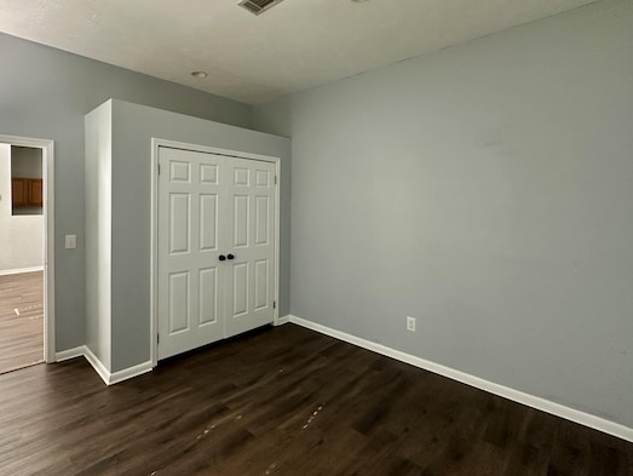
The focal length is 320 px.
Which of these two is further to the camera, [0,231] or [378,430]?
[0,231]

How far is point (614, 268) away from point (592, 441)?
113 cm

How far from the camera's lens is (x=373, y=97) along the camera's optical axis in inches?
130

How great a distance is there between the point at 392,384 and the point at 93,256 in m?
2.91

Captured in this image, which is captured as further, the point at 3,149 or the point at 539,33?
the point at 3,149

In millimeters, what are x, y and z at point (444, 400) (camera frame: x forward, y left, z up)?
(2707, -982, -1254)

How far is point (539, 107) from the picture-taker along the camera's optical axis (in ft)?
8.24

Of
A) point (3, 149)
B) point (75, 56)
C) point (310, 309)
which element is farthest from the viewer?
point (3, 149)

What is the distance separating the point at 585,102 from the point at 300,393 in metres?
2.96

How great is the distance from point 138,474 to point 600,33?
398cm

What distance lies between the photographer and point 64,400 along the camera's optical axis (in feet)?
7.80

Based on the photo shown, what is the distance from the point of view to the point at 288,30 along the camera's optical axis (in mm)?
2523

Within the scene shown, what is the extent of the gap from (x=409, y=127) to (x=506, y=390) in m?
2.35

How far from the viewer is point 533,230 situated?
260cm

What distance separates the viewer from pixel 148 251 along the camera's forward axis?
281cm

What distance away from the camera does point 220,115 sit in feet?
13.3

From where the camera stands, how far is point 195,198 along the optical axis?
3109mm

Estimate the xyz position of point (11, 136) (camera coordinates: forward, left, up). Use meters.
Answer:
(2.52, 2.62, 0.87)

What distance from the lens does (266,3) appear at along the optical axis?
2.16 m

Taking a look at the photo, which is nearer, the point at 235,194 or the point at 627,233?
the point at 627,233

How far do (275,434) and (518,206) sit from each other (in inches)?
95.8

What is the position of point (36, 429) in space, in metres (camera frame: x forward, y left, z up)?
(2.06, 1.85, -1.26)

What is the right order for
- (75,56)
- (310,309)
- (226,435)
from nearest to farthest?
(226,435)
(75,56)
(310,309)
